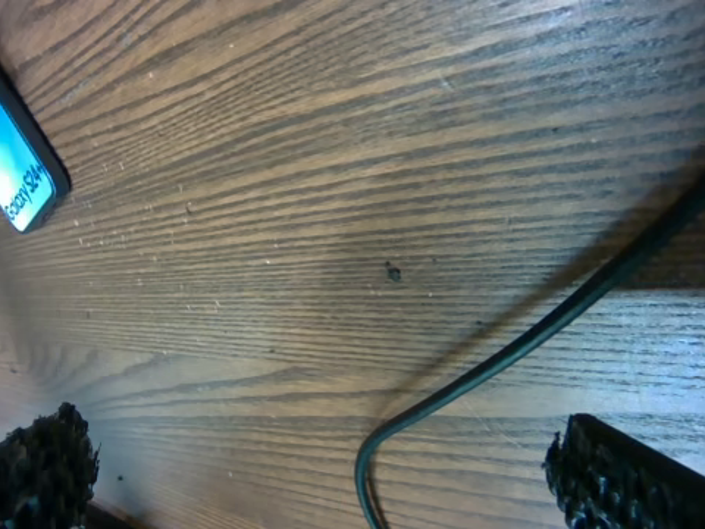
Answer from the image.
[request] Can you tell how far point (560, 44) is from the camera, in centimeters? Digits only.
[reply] 9.8
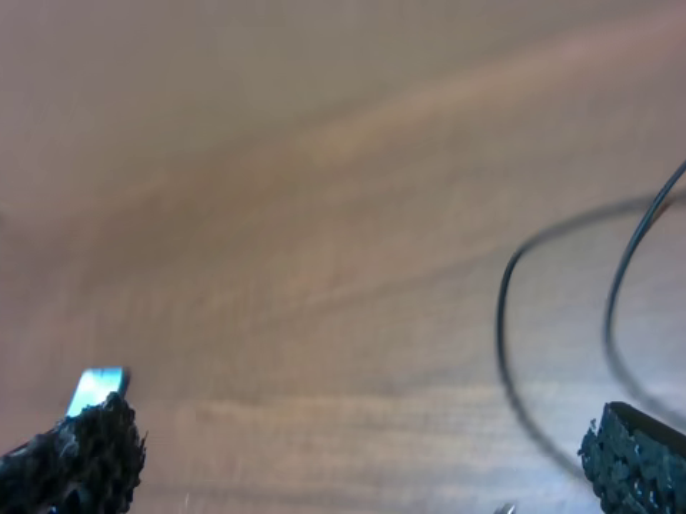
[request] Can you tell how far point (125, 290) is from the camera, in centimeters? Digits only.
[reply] 62.3
